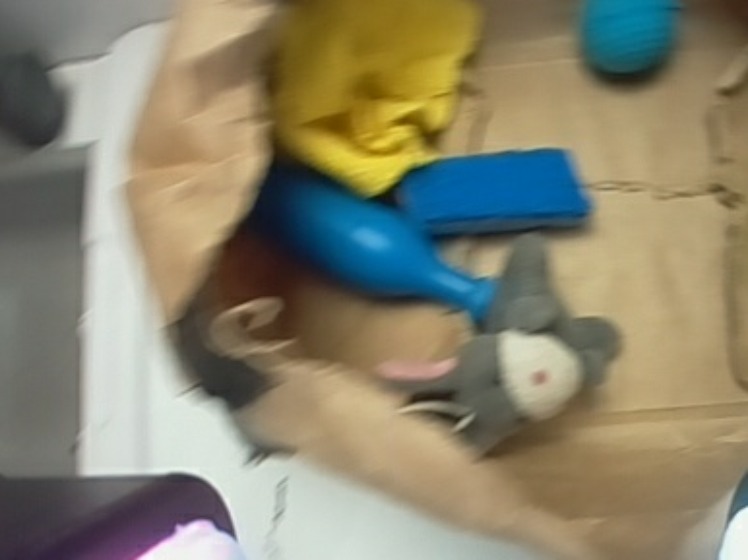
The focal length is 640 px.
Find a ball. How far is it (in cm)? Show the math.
Position in the image: (630, 8)
Edges: (580, 22), (677, 22)
Span in pixels = 677 - 580 = 97 px
Real span ≈ 3.8 cm
Depth = focal length × real span / span in pixels = 640 × 3.8 / 97 = 25.1 cm
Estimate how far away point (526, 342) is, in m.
0.207
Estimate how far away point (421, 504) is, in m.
0.138
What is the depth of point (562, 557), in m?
0.122
